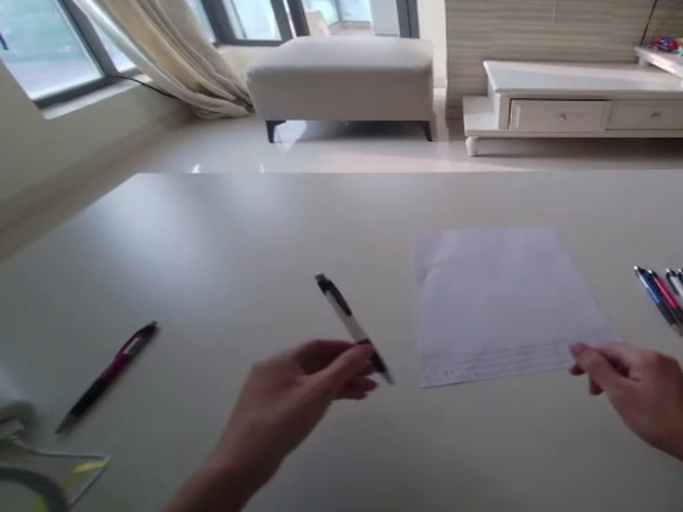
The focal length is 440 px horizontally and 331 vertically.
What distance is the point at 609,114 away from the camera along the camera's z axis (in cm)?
138.3

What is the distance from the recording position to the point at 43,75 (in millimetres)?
1753

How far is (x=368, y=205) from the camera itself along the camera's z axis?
204.5 centimetres

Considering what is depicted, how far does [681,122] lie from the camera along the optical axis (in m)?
1.346

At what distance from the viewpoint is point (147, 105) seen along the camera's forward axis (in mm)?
2108

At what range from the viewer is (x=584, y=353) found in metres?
0.325

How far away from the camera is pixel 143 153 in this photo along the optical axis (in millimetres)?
2220

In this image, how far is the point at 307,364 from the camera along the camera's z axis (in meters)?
0.393

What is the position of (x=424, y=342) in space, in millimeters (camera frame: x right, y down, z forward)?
(88, 123, 500)

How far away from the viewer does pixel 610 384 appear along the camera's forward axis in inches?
11.57

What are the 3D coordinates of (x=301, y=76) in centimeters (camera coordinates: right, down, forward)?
(-14.4, -82.7, 160.1)
